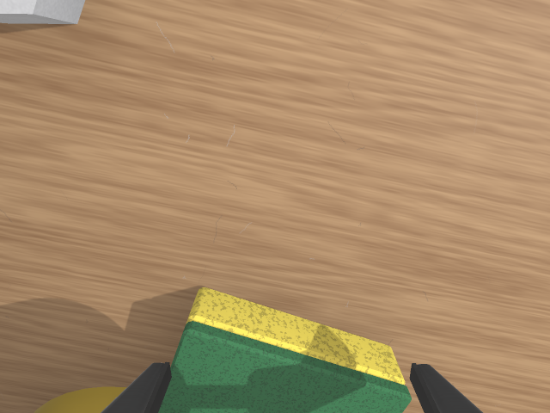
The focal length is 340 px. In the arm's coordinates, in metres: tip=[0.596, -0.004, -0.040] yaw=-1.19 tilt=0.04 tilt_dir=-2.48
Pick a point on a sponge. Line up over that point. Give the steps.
Sponge: pixel (277, 364)
Going straight down, the gripper lands at: (287, 307)
Error right in the picture: about -0.004 m
Error up in the picture: about -0.003 m
Picture right, in the arm's axes = (cos(yaw), sin(yaw)) = (cos(-1.19), sin(-1.19)) = (0.372, -0.928)
Picture up, in the arm's axes = (-sin(yaw), cos(yaw)) = (0.928, 0.372)
Move = error right * picture right + error up * picture up = -0.004 * (0.372, -0.928) + (-0.003) * (0.928, 0.372) = (-0.004, 0.003) m
New position = tip + move = (0.596, -0.004) + (-0.004, 0.003) = (0.592, -0.001) m
Distance to move = sqrt((-0.004)^2 + 0.003^2) = 0.005 m
Already lined up (within 0.02 m)? 0.005 < 0.02, so yes
